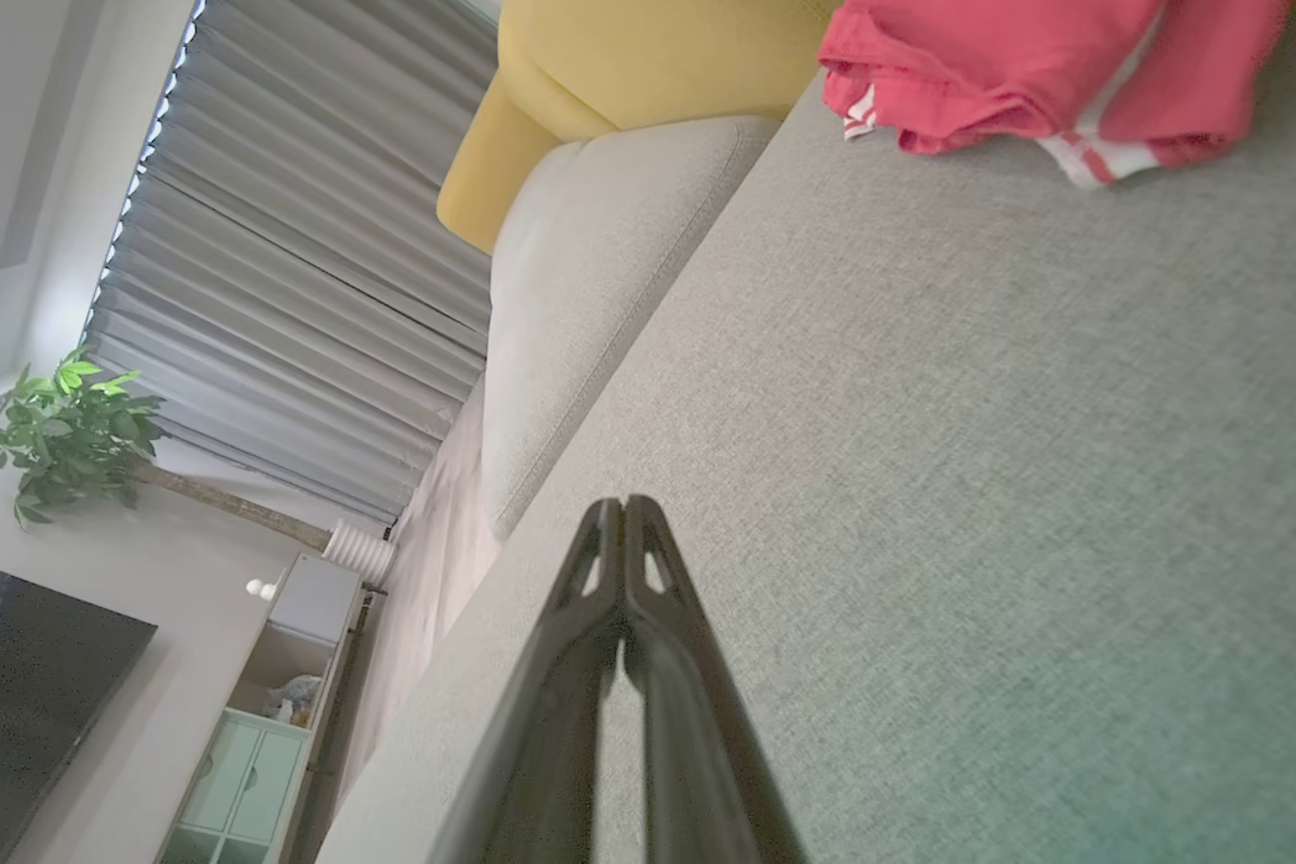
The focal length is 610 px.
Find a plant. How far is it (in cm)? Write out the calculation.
Pixel: (71, 432)
Opposite edges: (35, 524), (106, 378)
Apparent span = √((106 − 35)² + (524 − 378)²) = 162 px
Real span ≈ 74.5 cm
Distance = focal length × real span / apparent span = 610 × 74.5 / 162 = 280.5 cm
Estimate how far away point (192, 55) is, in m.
2.866
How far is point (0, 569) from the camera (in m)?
2.397
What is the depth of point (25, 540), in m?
2.565
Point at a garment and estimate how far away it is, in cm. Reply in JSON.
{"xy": [1012, 56], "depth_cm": 15.1}
